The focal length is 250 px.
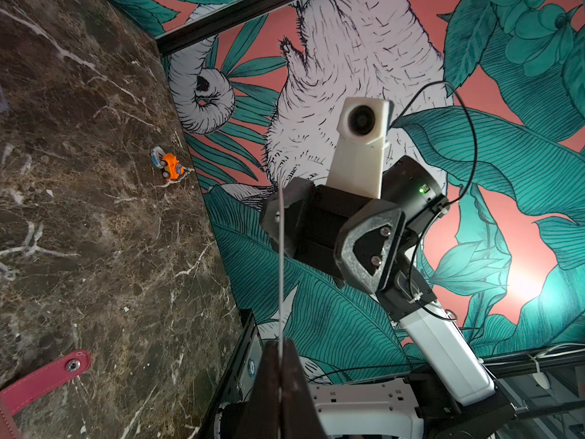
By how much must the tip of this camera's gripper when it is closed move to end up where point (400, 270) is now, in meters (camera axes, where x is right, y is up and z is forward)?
(0.128, -0.007, 0.195)

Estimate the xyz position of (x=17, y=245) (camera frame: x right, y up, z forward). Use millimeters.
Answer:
(-255, -23, 214)

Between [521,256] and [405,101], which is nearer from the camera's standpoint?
[405,101]

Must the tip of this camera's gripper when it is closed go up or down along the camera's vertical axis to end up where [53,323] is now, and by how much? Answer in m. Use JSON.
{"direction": "down", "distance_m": 0.047}

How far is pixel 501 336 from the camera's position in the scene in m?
0.708

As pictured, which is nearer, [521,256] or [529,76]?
[529,76]

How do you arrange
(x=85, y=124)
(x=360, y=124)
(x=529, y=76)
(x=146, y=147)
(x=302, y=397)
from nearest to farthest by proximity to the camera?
(x=302, y=397) < (x=360, y=124) < (x=85, y=124) < (x=146, y=147) < (x=529, y=76)

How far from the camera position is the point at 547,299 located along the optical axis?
683 mm

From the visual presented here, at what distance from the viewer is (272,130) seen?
0.654 m

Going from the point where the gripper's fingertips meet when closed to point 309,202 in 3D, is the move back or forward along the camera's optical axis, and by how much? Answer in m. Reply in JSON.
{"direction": "forward", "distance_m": 0.121}

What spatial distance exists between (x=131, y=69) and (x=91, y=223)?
31.4 cm

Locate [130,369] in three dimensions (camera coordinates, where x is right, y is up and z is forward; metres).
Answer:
(-0.205, -0.176, 0.302)

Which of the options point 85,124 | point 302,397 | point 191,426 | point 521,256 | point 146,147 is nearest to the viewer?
point 302,397

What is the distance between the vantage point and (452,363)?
0.341m

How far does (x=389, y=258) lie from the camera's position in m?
0.208

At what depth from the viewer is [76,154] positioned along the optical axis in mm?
293

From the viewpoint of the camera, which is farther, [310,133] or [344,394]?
[310,133]

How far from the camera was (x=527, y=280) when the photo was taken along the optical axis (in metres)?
0.677

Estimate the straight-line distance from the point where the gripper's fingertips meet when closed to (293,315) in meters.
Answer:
0.682

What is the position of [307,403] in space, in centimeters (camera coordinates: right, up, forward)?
(0.4, -4.5, 6.6)

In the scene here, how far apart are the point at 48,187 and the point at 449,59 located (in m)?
0.796

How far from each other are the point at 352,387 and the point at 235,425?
0.208 m

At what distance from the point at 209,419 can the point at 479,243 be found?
72.3 cm

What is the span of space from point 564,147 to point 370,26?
53.3 centimetres

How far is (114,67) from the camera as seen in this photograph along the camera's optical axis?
15.69 inches

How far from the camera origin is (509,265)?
0.673m

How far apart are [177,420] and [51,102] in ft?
1.421
